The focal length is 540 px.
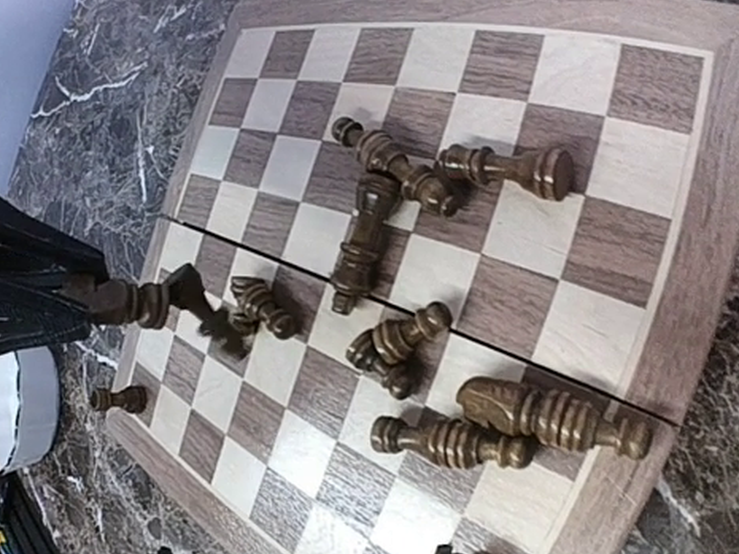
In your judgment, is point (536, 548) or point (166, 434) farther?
point (166, 434)

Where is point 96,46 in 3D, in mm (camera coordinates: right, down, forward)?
(-278, -247, 485)

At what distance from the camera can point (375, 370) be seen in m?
0.197

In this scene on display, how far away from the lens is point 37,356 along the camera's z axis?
40.3 centimetres

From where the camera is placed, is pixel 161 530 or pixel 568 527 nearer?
pixel 568 527

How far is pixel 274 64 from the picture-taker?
27.4 centimetres

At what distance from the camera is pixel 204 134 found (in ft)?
0.978

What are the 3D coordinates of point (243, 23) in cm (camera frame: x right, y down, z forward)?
(-7.1, -15.4, 29.7)

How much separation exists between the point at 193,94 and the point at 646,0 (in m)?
0.297

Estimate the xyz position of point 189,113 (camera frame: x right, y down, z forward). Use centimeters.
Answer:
(-12.3, -11.6, 35.5)

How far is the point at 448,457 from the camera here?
171mm

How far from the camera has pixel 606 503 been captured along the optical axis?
0.152 m

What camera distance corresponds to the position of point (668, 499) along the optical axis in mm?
162

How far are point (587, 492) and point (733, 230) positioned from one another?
0.308ft

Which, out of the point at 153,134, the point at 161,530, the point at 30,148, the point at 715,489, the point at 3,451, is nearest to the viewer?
the point at 715,489

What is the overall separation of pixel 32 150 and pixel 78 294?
0.519 m

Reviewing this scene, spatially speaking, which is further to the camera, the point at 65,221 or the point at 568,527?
the point at 65,221

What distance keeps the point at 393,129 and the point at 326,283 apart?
0.071m

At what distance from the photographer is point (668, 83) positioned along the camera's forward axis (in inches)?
6.35

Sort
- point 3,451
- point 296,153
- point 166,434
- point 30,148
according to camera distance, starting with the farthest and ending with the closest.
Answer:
point 30,148 > point 3,451 > point 166,434 > point 296,153

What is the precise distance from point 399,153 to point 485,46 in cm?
5.8

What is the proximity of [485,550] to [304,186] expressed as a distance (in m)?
0.171

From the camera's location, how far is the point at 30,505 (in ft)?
1.398
